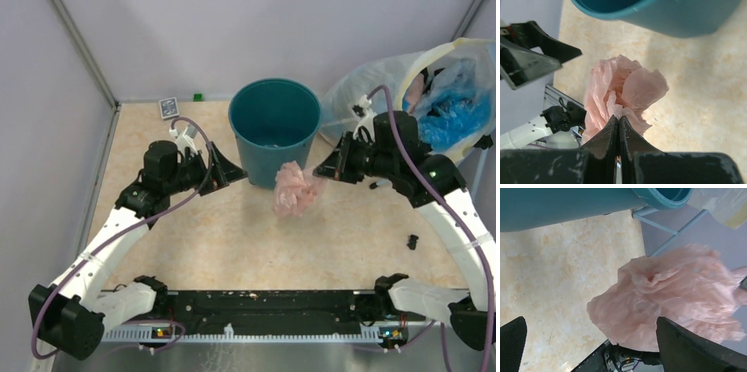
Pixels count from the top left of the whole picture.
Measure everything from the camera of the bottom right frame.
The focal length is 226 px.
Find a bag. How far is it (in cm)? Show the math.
Location: (674, 293)
Edge pixels: (586, 310), (740, 288)
Apparent size = √((740 − 586)² + (310 − 288)²) = 156 px
True size ≈ 16.9 cm
Depth = focal length × true size ÷ apparent size = 226 × 16.9 ÷ 156 = 24.5 cm
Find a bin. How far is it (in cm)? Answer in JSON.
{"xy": [523, 199], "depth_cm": 19.6}
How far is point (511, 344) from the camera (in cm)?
12.0
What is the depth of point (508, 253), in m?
0.367
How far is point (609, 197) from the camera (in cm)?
16.8
